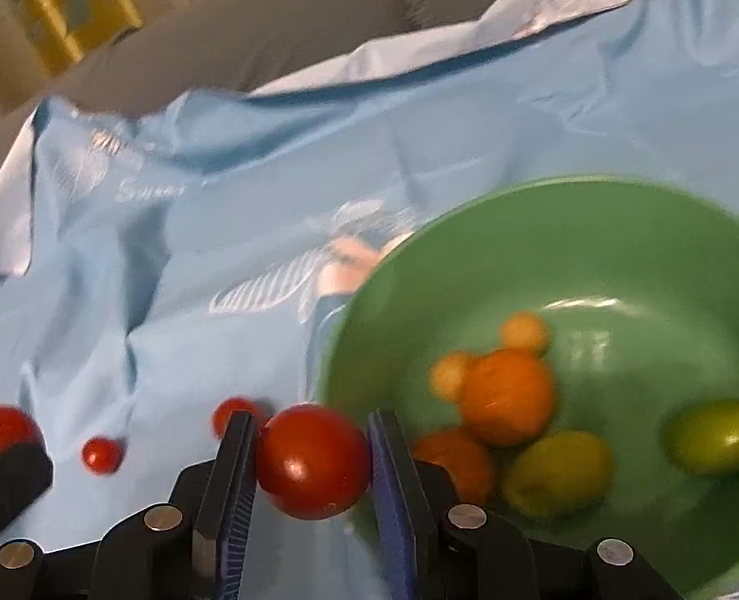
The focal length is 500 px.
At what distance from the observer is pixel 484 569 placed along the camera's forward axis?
0.068 meters

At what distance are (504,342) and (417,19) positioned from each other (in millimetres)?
438

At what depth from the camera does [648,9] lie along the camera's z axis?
40.9 centimetres

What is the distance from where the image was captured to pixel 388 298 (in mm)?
236

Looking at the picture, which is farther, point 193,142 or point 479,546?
point 193,142

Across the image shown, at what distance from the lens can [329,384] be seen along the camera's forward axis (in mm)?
194

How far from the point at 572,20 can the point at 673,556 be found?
50.9 centimetres

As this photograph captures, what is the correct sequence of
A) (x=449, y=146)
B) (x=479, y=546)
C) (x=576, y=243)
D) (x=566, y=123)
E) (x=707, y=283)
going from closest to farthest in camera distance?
(x=479, y=546) → (x=707, y=283) → (x=576, y=243) → (x=566, y=123) → (x=449, y=146)

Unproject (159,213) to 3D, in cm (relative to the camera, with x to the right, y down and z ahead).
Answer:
(-23.6, -9.9, 52.4)

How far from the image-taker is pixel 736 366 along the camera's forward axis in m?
0.189

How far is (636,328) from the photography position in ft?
0.775

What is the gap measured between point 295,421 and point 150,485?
22.1 centimetres

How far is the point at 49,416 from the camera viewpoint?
32.7 cm

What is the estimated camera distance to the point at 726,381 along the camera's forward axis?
0.632 ft

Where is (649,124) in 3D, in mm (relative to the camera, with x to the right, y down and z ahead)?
(253, -153, 372)

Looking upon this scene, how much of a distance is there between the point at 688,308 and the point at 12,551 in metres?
0.272

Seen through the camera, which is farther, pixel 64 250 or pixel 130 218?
pixel 64 250

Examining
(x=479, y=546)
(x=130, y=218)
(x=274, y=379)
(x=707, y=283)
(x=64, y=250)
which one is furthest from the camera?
(x=64, y=250)

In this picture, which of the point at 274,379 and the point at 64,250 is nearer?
the point at 274,379

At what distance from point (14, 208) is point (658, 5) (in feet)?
2.796

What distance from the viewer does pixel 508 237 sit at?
0.248 meters

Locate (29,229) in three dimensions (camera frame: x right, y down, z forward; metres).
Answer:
(-0.479, -0.102, 0.582)

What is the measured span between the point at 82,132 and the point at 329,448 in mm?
603
